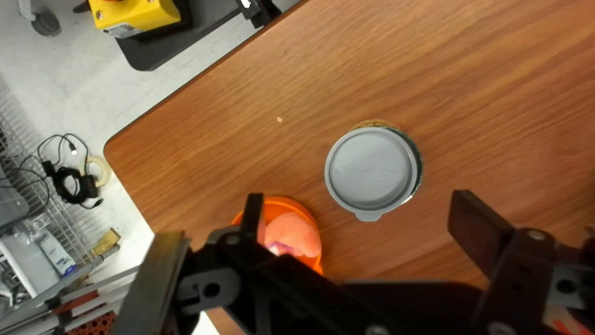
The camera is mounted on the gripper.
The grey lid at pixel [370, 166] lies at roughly 25cm from the camera.
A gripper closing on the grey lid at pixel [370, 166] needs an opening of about 7cm.
